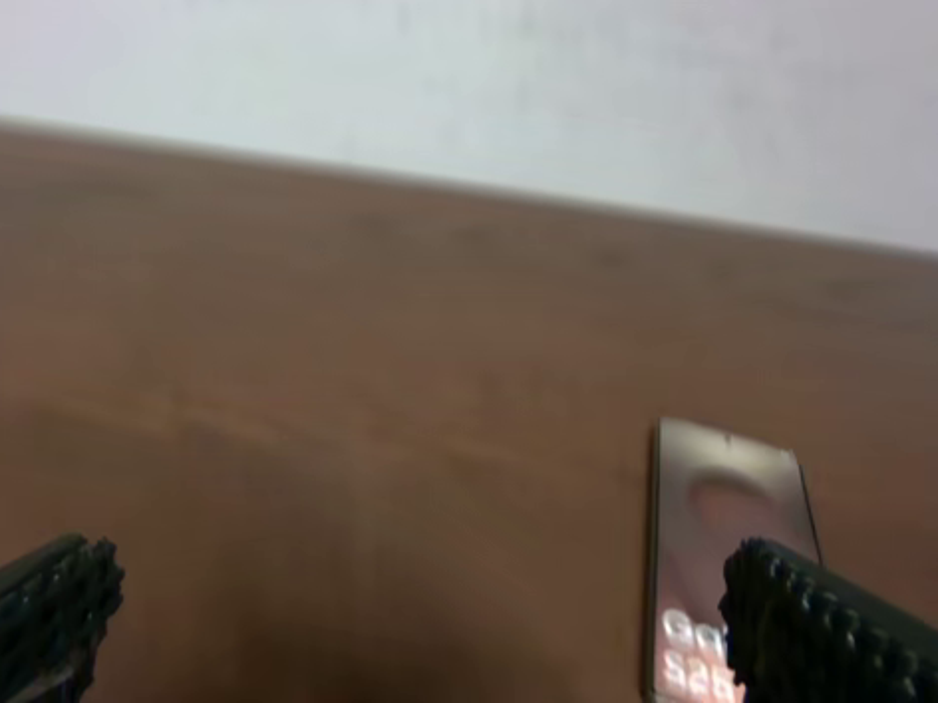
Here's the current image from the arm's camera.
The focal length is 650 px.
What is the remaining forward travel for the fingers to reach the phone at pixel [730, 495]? 18.6 centimeters
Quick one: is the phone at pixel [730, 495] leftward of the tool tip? No
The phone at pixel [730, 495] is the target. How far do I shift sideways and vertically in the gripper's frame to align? Right by 15.6 centimeters / down by 13.6 centimeters
